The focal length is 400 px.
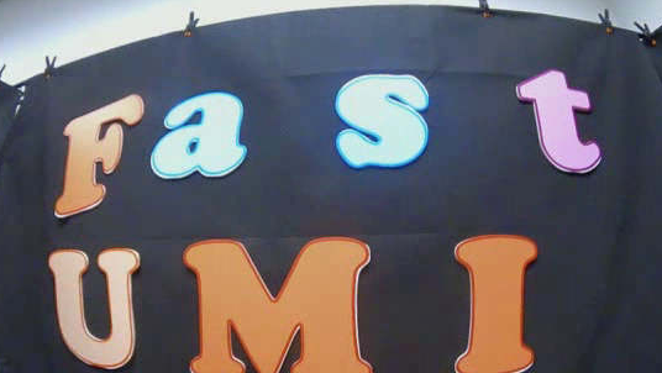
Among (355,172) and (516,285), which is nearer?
(516,285)

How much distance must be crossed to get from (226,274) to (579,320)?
68.8 centimetres

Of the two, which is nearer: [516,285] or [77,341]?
[516,285]

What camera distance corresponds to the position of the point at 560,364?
1.979 ft

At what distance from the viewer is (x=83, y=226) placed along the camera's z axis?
2.643 feet

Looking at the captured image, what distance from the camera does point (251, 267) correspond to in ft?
2.380

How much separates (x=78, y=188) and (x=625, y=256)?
4.001 ft

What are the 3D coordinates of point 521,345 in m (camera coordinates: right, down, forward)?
(0.350, 0.323, 0.627)

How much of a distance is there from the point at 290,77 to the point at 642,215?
0.832 metres

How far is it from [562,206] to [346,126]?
46.9 centimetres

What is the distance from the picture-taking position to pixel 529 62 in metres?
0.832

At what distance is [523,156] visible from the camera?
0.751 m

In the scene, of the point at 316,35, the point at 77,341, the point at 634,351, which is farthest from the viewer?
the point at 316,35

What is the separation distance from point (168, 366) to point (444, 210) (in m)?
0.641

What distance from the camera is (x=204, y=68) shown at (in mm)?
920

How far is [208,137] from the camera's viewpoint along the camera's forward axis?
841 millimetres

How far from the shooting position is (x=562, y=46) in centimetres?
84.5

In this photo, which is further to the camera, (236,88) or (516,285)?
(236,88)

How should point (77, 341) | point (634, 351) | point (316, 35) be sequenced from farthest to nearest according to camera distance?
point (316, 35), point (77, 341), point (634, 351)

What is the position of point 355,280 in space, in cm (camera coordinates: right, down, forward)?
(4.2, 19.1, 69.7)

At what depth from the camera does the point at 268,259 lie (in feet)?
2.392

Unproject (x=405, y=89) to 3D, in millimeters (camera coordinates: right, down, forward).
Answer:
(152, -241, 833)

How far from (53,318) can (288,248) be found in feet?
2.037
